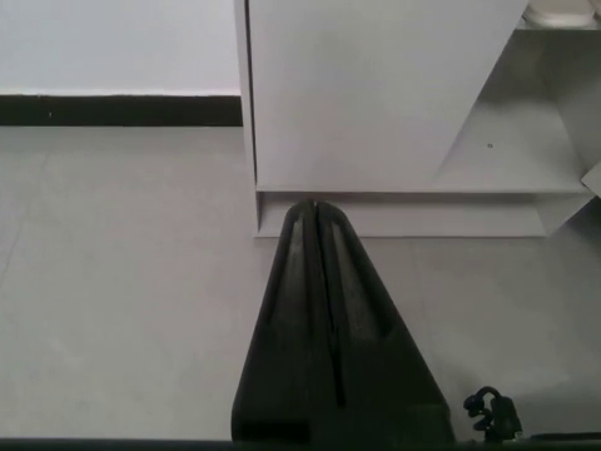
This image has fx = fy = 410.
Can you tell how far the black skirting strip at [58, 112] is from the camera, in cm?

66.4 cm

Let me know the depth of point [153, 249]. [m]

0.596 m

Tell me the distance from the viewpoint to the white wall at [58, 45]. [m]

0.583 m

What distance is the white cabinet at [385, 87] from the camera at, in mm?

393 mm

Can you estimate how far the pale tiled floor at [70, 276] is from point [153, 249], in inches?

4.7 in

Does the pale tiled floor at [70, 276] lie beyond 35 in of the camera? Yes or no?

no

